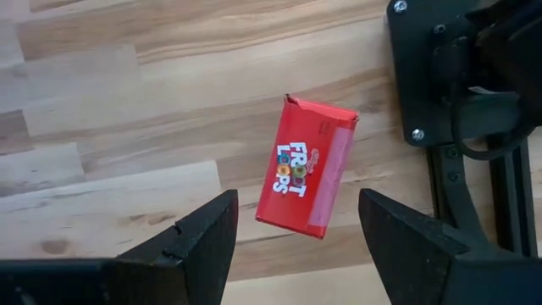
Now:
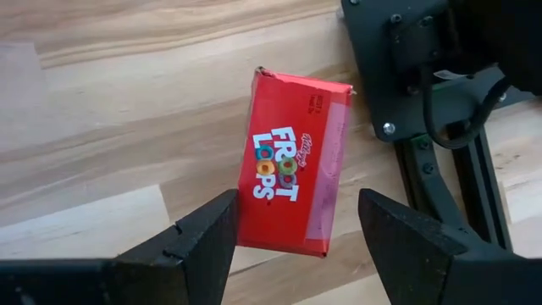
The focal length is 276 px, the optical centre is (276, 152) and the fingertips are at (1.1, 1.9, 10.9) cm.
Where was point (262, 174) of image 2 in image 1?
[281, 174]
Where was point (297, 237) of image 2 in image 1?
[302, 223]
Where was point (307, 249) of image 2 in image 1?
[309, 232]
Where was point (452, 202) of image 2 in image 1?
[472, 210]
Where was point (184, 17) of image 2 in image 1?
[244, 23]
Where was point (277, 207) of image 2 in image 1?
[289, 199]
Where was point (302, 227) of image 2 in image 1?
[306, 216]
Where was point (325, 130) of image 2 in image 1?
[330, 147]
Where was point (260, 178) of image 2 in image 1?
[279, 177]
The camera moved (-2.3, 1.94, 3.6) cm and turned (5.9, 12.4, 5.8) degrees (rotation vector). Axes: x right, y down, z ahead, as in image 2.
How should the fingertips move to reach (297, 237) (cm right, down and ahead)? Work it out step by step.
In image 1: (302, 223)
Lens distortion: small
With the camera's turn undone = (302, 223) rotated by (-5.9, -12.4, -5.8) degrees = (251, 254)
Parallax in x = 251 − 297 = -46 px
Pixels from centre = 251 − 276 = -25 px
Depth = (focal length × move right − pixels from centre × move ahead) ÷ parallax = (276 × (-2.3) − (-25) × 3.6) ÷ (-46) = (-634.8 − (-90)) ÷ (-46) = -544.8 ÷ (-46) = 11.8 cm
Right of the camera = (x − centre x) × depth ÷ focal length = (297 − 276) × 11.8 ÷ 276 = 0.9 cm
Down from the camera = (y − centre y) × depth ÷ focal length = (237 − 152) × 11.8 ÷ 276 = 3.6 cm
From the fingertips = (right, down, depth) − fingertips = (0.9, 3.6, 11.8) − (1.1, 1.9, 10.9) = (-0.2, 1.7, 0.9) cm
Would the fingertips close on that exact spot? no
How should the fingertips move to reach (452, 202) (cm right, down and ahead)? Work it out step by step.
In image 1: (472, 210)
Lens distortion: small
With the camera's turn undone = (472, 210) rotated by (-5.9, -12.4, -5.8) degrees = (402, 216)
Parallax in x = 402 − 452 = -50 px
Pixels from centre = 402 − 276 = 126 px
Depth = (focal length × move right − pixels from centre × move ahead) ÷ parallax = (276 × (-2.3) − 126 × 3.6) ÷ (-50) = (-634.8 − 453.6) ÷ (-50) = -1088.4 ÷ (-50) = 21.8 cm
Right of the camera ≈ 14.1 cm
Down from the camera ≈ 4.0 cm
From the fingertips = (right, down, depth) − fingertips = (14.1, 4.0, 21.8) − (1.1, 1.9, 10.9) = (13.0, 2.1, 10.9) cm
Would the fingertips close on that exact spot? no
